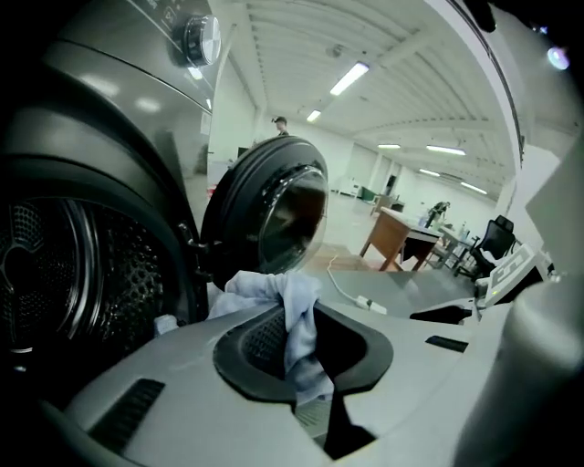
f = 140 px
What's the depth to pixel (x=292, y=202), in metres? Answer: 0.29
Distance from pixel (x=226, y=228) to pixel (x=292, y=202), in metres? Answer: 0.15
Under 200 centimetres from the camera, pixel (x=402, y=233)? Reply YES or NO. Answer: YES
